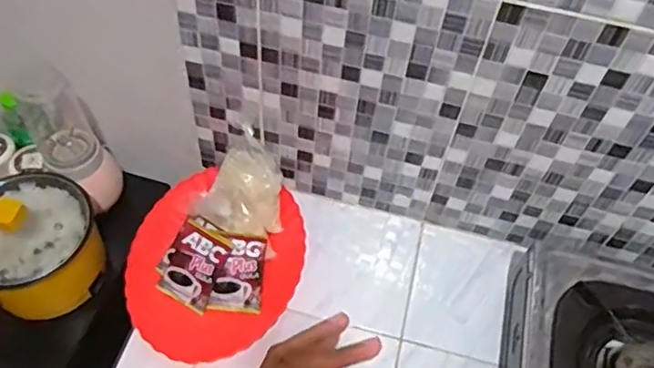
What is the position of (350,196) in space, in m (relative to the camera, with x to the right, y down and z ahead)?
(0.035, 0.018, 0.880)

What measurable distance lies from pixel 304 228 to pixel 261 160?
0.114 m

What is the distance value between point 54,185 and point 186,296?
0.229m

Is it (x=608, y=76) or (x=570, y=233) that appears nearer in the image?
(x=608, y=76)

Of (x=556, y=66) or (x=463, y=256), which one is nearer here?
(x=556, y=66)

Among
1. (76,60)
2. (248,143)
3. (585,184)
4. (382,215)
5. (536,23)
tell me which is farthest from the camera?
(76,60)

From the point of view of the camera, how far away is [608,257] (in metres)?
0.831

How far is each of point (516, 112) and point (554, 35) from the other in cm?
11.0

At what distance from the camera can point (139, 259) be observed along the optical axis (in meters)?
0.781

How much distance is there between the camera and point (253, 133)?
79.8 cm

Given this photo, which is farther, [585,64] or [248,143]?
[248,143]

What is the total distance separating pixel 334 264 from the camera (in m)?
0.818

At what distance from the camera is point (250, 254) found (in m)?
0.769

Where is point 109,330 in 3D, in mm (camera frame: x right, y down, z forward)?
(-294, 198, 798)

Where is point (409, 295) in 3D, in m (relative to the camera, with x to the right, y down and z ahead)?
(0.114, 0.154, 0.811)

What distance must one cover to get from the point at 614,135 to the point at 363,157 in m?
0.305

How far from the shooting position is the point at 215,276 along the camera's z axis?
29.96 inches

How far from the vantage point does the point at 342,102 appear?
0.726 m

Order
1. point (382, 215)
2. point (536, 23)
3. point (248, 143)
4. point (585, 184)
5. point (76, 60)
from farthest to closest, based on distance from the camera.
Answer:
point (76, 60) > point (382, 215) > point (248, 143) > point (585, 184) > point (536, 23)

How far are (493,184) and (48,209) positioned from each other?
1.945 ft

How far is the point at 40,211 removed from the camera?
784mm

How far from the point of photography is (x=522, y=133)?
2.275 feet

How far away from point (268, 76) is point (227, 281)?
0.266 meters
